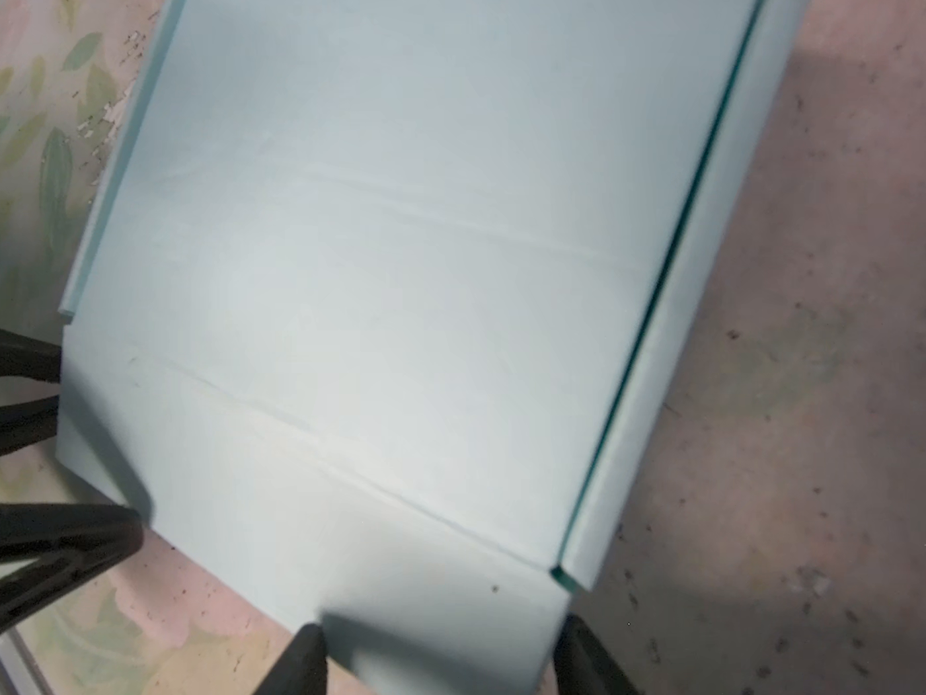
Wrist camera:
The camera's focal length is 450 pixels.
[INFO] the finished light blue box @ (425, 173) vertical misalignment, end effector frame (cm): up by 8.3
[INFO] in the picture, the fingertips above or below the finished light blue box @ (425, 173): below
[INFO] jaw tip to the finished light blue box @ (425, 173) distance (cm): 9.1
